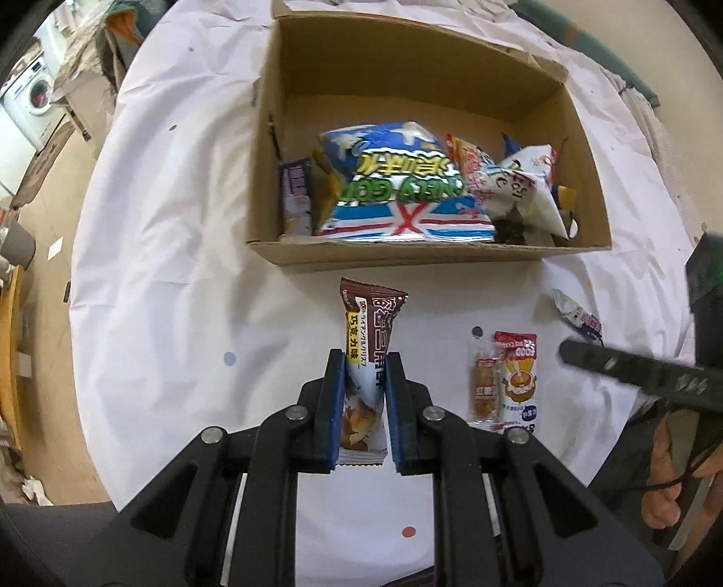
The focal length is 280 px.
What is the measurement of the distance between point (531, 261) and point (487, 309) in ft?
0.273

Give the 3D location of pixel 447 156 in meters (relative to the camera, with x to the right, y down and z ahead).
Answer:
(0.049, -0.078, 0.146)

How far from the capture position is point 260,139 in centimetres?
12.8

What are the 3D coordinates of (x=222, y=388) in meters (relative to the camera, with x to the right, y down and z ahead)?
(-0.103, 0.072, 0.176)

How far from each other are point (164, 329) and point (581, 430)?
39.5 centimetres

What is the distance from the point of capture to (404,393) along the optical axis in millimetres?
86

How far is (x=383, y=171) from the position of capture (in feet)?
0.448

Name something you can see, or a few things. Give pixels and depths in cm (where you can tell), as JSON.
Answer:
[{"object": "cardboard box", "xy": [407, 255]}, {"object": "white cloth", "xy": [172, 271], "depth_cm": 19.4}, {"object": "brown chocolate snack bar", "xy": [373, 316], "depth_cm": 11.8}]

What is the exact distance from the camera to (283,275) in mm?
209

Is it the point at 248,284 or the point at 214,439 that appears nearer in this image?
the point at 214,439

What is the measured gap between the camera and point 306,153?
224mm

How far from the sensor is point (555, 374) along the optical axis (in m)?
0.209

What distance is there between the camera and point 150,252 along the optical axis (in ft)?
0.650

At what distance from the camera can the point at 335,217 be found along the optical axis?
0.455 feet

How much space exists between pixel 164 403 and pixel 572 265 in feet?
1.363

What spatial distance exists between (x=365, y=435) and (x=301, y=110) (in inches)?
10.58

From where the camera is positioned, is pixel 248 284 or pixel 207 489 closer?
pixel 207 489
